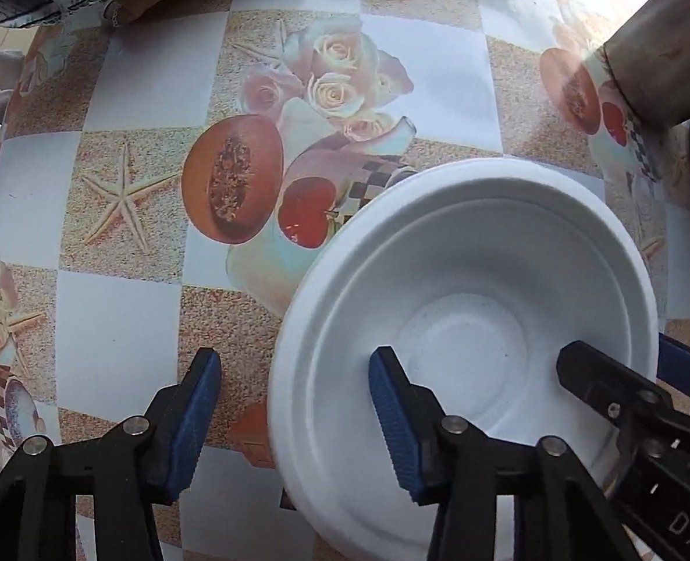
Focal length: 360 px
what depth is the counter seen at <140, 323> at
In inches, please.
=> about 4.9 inches
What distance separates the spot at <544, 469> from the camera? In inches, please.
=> about 2.5 inches
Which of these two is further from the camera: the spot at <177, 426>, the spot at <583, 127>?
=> the spot at <583, 127>
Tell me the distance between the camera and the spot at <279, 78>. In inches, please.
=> about 5.2 inches
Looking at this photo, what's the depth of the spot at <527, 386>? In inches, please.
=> about 5.3 inches
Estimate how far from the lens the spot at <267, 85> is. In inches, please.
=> about 5.1 inches
